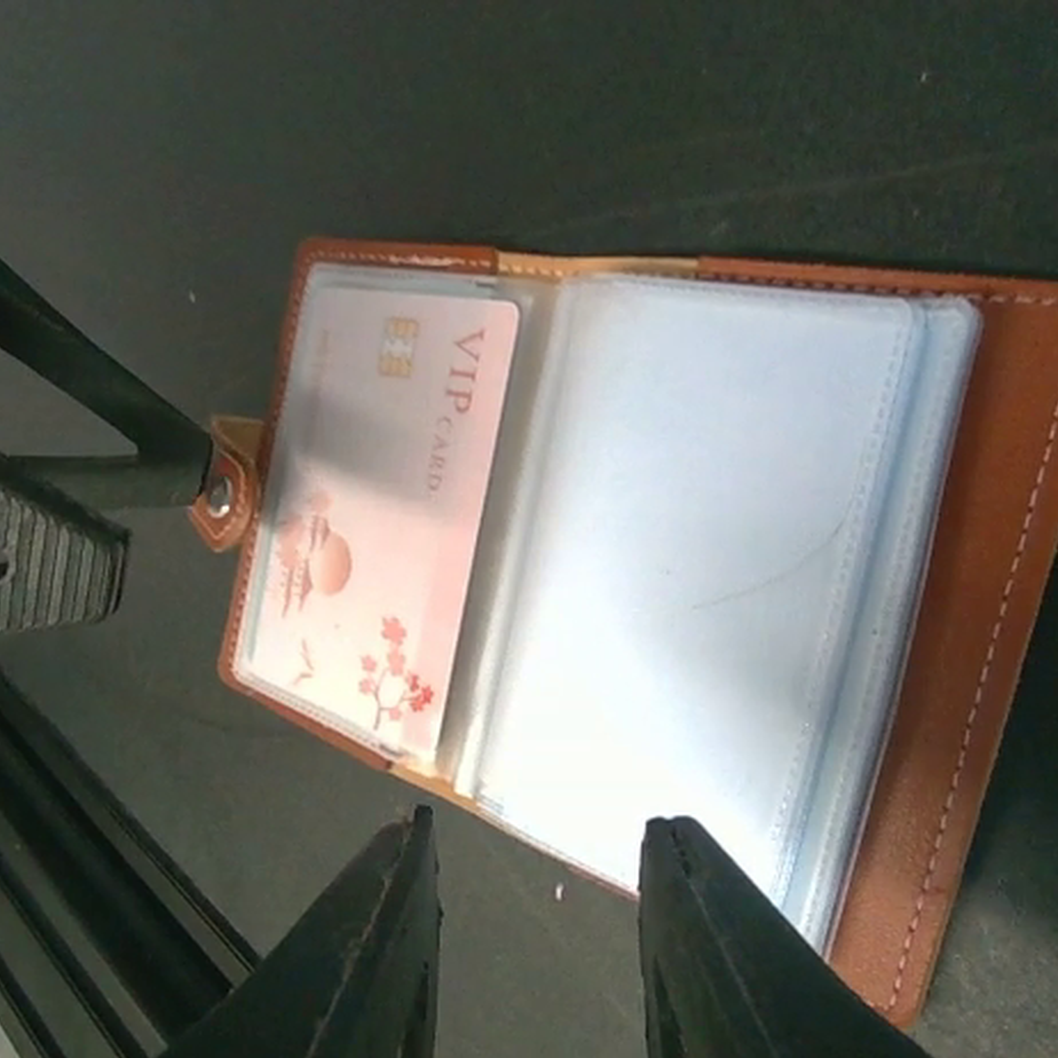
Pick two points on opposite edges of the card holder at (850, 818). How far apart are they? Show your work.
True size: about 10.2 cm
Edge pixels: (532, 841), (700, 261)
Size in the image = sqrt((700 - 532)^2 + (841 - 261)^2) = 604 px
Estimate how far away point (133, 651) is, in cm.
24.5
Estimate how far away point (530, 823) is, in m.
0.156
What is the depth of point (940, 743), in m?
0.120
